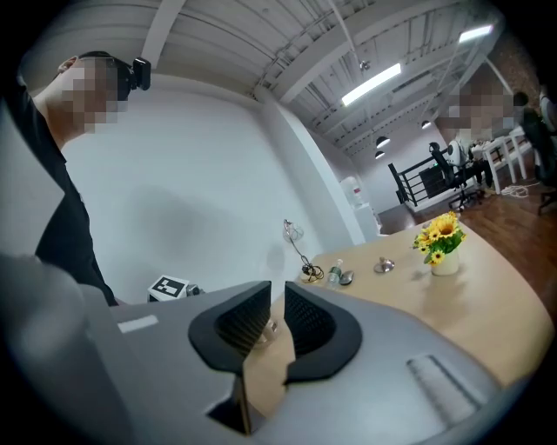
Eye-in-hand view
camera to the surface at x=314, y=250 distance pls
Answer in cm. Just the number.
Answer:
112.4
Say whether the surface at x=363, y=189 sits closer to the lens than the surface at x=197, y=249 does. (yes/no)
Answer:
No.
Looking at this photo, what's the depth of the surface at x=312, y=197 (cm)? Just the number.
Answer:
129.8
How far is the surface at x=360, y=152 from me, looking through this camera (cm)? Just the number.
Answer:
438.0
